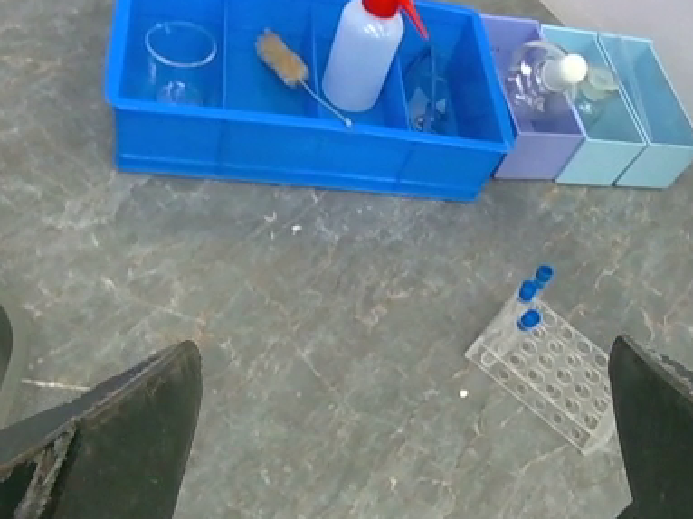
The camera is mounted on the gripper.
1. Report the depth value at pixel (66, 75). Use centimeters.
66.7cm
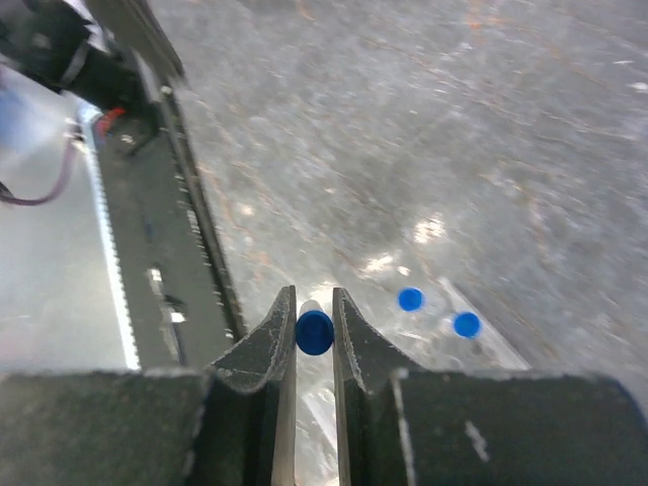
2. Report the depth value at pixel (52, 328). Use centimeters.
47.5cm
